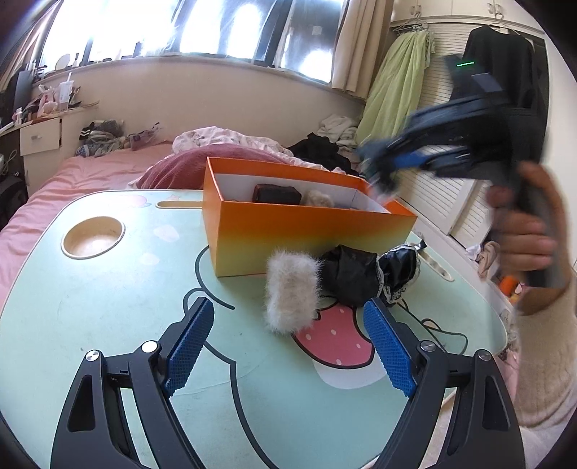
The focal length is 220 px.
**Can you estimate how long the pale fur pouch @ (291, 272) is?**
5.3 cm.

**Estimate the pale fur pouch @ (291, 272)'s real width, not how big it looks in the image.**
3.5 cm.

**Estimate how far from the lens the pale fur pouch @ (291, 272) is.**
13.8 cm.

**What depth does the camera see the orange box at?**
16.3 cm.

